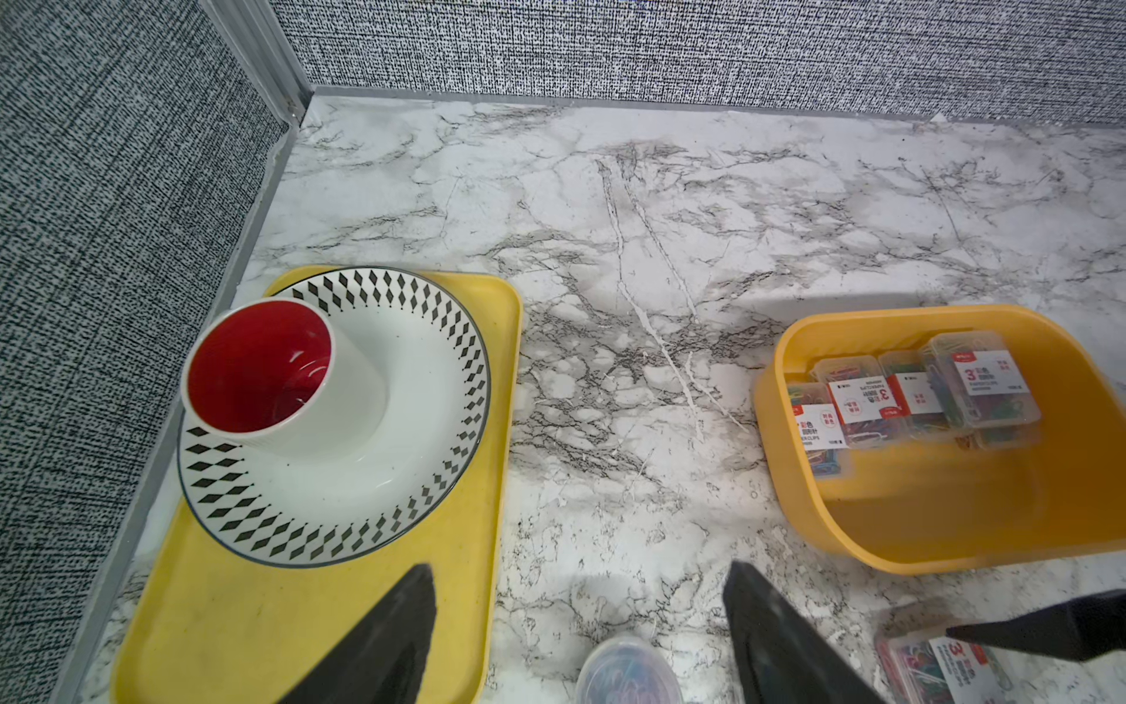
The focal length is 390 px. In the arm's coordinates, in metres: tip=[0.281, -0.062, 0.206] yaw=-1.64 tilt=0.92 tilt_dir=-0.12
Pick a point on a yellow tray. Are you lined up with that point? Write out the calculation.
Yellow tray: pixel (274, 608)
Where the gripper would land, going straight down: (556, 567)
Offset right in the picture ~ -0.181 m
Offset up in the picture ~ -0.023 m
Picture right, in the arm's axes = (cos(yaw), sin(yaw)) = (cos(-1.64), sin(-1.64)) = (-0.069, -0.998)
Picture up, in the arm's axes = (-sin(yaw), cos(yaw)) = (0.998, -0.069)
Move = offset right * picture right + offset up * picture up = -0.181 * (-0.069, -0.998) + (-0.023) * (0.998, -0.069) = (-0.010, 0.182) m
Goal = tip + move = (0.281, -0.062) + (-0.010, 0.182) = (0.271, 0.120) m
Distance to move = sqrt((-0.010)**2 + 0.182**2) = 0.182 m
Lined up (within 0.02 m)? 0.182 >= 0.02, so no
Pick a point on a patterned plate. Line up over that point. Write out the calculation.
Patterned plate: pixel (414, 476)
Where the gripper would land, going straight down: (556, 567)
Offset right in the picture ~ -0.101 m
Offset up in the picture ~ 0.053 m
Picture right, in the arm's axes = (cos(yaw), sin(yaw)) = (cos(-1.64), sin(-1.64)) = (-0.069, -0.998)
Picture up, in the arm's axes = (-sin(yaw), cos(yaw)) = (0.998, -0.069)
Move = offset right * picture right + offset up * picture up = -0.101 * (-0.069, -0.998) + 0.053 * (0.998, -0.069) = (0.060, 0.097) m
Goal = tip + move = (0.281, -0.062) + (0.060, 0.097) = (0.341, 0.035) m
Distance to move = sqrt(0.060**2 + 0.097**2) = 0.114 m
Already lined up (within 0.02 m)? 0.114 >= 0.02, so no
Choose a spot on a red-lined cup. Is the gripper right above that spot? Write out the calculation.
Red-lined cup: pixel (262, 365)
Where the gripper would land, going straight down: (556, 567)
Offset right in the picture ~ -0.195 m
Offset up in the picture ~ 0.111 m
Picture right, in the arm's axes = (cos(yaw), sin(yaw)) = (cos(-1.64), sin(-1.64)) = (-0.069, -0.998)
Picture up, in the arm's axes = (-sin(yaw), cos(yaw)) = (0.998, -0.069)
Move = offset right * picture right + offset up * picture up = -0.195 * (-0.069, -0.998) + 0.111 * (0.998, -0.069) = (0.124, 0.187) m
Goal = tip + move = (0.281, -0.062) + (0.124, 0.187) = (0.405, 0.125) m
Distance to move = sqrt(0.124**2 + 0.187**2) = 0.224 m
Lined up (within 0.02 m)? 0.224 >= 0.02, so no
